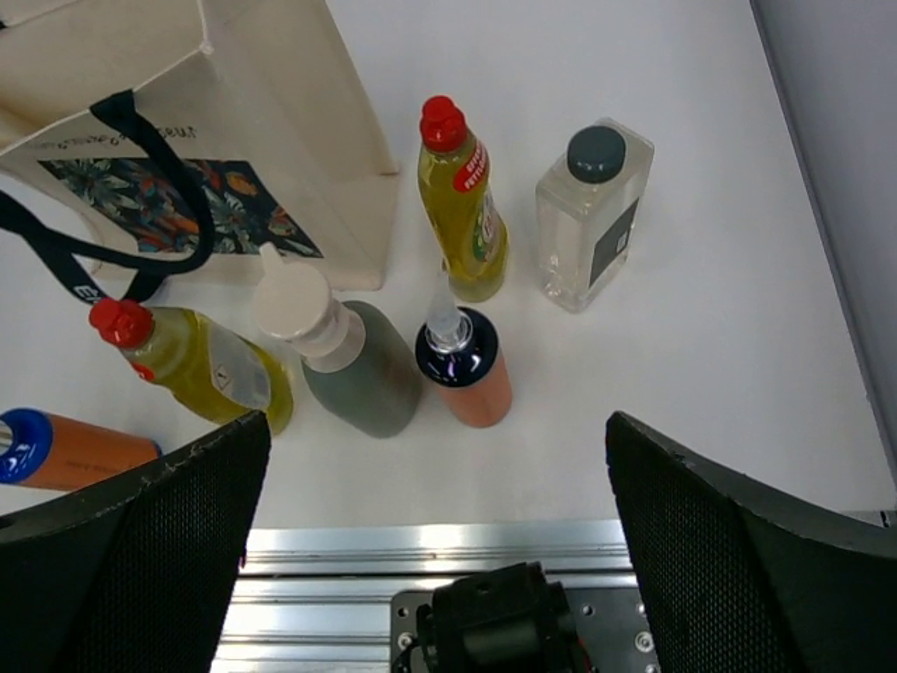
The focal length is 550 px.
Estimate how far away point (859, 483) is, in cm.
40.4
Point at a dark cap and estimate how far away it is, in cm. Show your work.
Position in the image: (596, 150)
Edge pixels: (566, 154), (624, 154)
Span in pixels = 624 − 566 = 58 px
Actual span ≈ 3.4 cm
Depth = focal length × actual span ÷ span in pixels = 550 × 3.4 ÷ 58 = 32.2 cm
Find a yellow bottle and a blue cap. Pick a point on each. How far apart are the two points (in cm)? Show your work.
Yellow bottle: at (219, 375), depth ≈ 40.3 cm
Blue cap: at (30, 426), depth ≈ 39.0 cm
Difference across the image ≈ 13.7 cm
Depth difference = 40.3 − 39.0 = 1.3 cm
Total distance = √(difference across the image² + depth difference²) = √(13.7² + 1.3²) = 13.8 cm
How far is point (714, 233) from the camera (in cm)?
49.1
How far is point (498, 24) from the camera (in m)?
0.624
